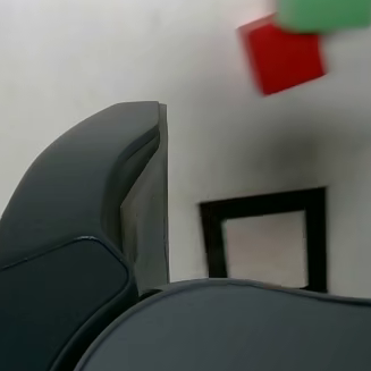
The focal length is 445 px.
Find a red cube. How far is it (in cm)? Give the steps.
Location: (281, 56)
Edges: (248, 62), (320, 38)
Size in the image = sqrt((320 - 248)**2 + (62 - 38)**2) = 76 px
Actual size ~ 4.4 cm
Distance = focal length * actual size / size in the image = 445 * 4.4 / 76 = 25.8 cm
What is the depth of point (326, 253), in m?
0.345
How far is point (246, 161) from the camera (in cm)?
32.2
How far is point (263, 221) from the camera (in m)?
0.338
